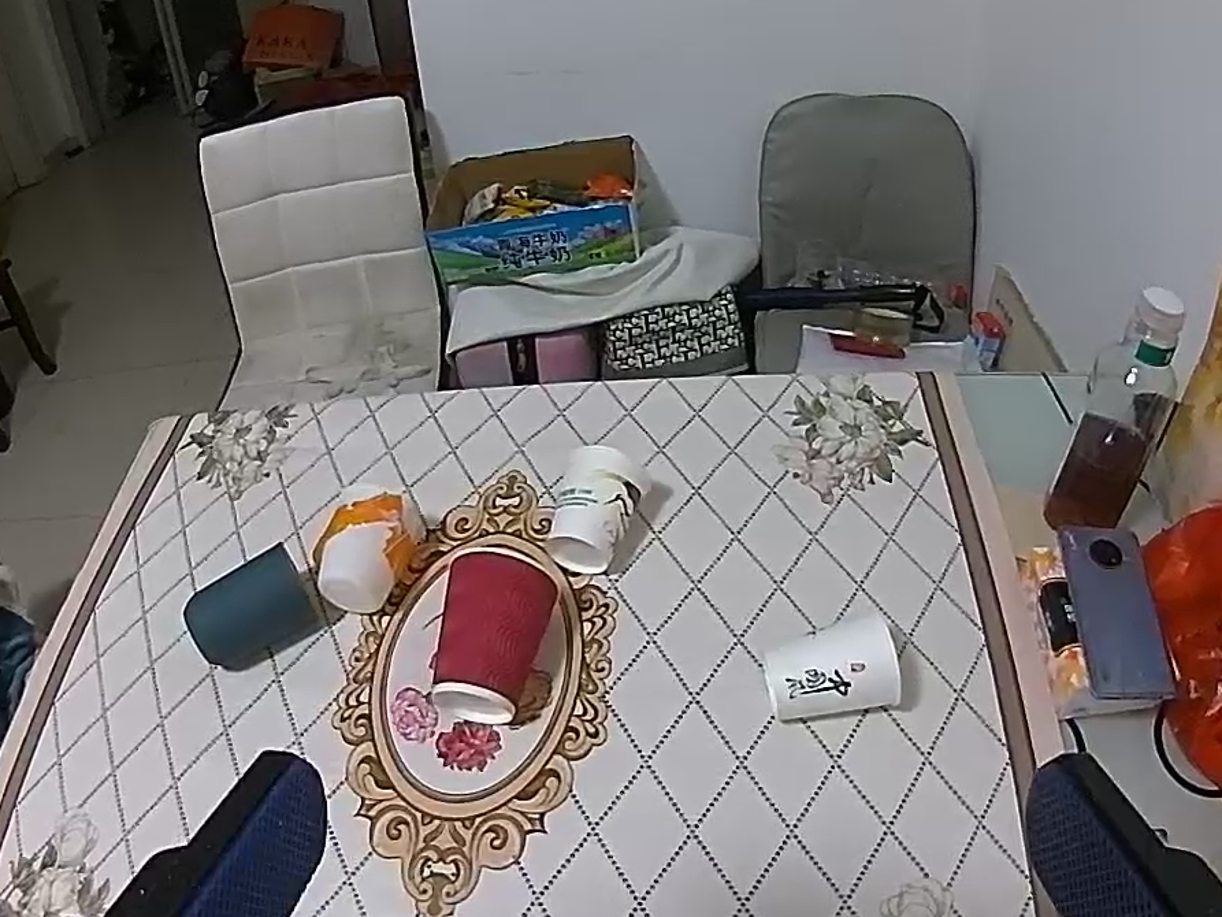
Q1. real length of the white paper cup at <836, 671>?
1) 16 cm 2) 10 cm
A1. 2

Q2. Determine the distance from the box at <571, 238> to the white paper cup at <836, 671>.
1) 96 cm 2) 273 cm 3) 162 cm 4) 57 cm
A2. 1

Q3. Estimate the white paper cup at <836, 671>'s real width, not how big it looks in the image.
1) 1 cm 2) 6 cm 3) 2 cm 4) 3 cm
A3. 2

Q4. The box at <571, 238> or the white paper cup at <836, 671>: which one is farther away from the camera?
1) the box 2) the white paper cup
A4. 1

